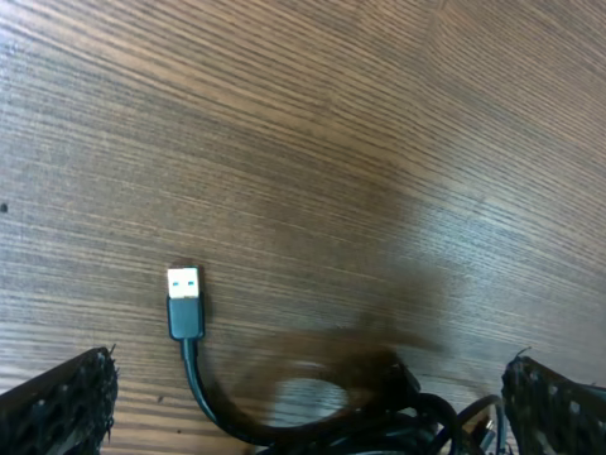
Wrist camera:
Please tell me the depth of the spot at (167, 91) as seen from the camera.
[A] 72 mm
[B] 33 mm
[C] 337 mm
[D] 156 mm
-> D
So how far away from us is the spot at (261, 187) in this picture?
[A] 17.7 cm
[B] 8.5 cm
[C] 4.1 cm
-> A
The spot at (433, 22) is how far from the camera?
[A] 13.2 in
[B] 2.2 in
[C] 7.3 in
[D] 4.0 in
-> C
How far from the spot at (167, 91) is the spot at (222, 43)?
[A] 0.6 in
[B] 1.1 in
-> B
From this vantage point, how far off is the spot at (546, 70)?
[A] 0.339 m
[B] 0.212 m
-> B
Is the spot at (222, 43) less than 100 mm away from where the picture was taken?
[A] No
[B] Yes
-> A
